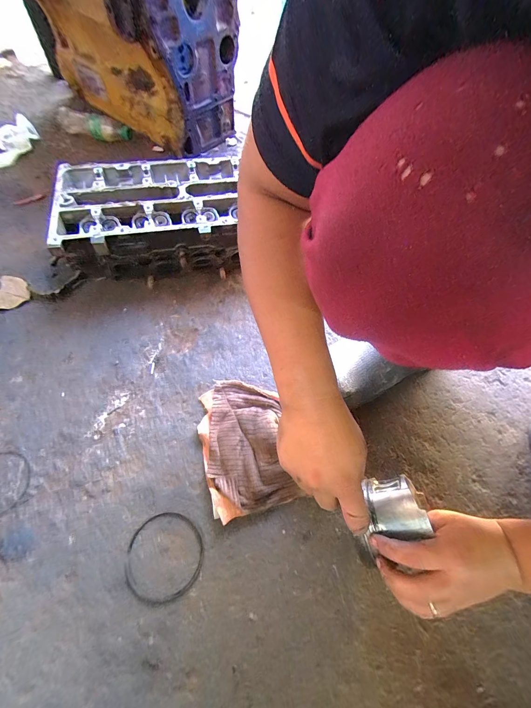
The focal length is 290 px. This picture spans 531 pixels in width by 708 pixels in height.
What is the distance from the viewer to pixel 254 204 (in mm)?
273

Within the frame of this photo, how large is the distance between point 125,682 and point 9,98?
1.441m

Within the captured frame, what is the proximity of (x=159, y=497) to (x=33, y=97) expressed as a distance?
4.172 feet

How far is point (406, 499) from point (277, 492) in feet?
0.546

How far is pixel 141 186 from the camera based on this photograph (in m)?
0.544

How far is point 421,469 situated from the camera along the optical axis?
45.1cm

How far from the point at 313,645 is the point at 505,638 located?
243 millimetres

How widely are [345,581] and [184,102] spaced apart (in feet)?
3.169

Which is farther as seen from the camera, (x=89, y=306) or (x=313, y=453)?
(x=89, y=306)

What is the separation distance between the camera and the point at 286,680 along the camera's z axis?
1.096ft

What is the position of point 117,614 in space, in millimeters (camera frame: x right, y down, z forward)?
(-178, 313, 352)

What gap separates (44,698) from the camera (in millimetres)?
317

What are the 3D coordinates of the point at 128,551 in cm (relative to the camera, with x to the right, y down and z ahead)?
(-17.8, 25.6, 38.1)

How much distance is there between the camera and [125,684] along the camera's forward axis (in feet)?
1.070

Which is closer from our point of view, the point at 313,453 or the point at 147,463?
the point at 313,453

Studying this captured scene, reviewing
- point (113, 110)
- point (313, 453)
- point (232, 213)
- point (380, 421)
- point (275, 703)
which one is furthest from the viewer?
point (113, 110)

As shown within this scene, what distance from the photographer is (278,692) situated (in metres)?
0.329

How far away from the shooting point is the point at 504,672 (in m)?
0.351

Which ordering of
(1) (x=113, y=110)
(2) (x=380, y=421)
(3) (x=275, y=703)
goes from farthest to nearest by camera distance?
(1) (x=113, y=110) → (2) (x=380, y=421) → (3) (x=275, y=703)

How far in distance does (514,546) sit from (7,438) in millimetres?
657

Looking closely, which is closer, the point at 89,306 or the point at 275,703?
the point at 275,703

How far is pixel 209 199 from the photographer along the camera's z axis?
53.6 cm

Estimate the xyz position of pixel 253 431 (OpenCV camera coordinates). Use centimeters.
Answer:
(-1.8, 11.6, 44.3)
